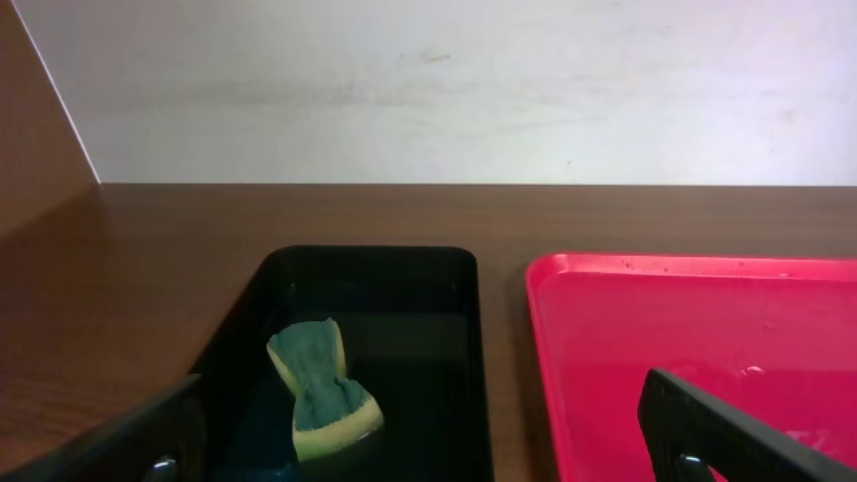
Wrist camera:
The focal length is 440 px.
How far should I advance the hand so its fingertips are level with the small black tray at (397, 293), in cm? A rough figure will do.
27
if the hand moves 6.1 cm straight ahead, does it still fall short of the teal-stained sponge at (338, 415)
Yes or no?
yes
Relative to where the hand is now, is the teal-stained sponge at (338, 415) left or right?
left
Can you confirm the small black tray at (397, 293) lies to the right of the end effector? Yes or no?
no
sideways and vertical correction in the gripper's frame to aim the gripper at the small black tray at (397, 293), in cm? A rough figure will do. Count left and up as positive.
[3, -15]
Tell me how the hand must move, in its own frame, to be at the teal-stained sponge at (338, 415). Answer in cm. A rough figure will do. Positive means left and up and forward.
[5, -13, 11]
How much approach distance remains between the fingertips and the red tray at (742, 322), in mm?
222
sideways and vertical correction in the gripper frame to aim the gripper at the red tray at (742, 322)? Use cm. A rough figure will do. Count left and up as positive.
[-26, -15]
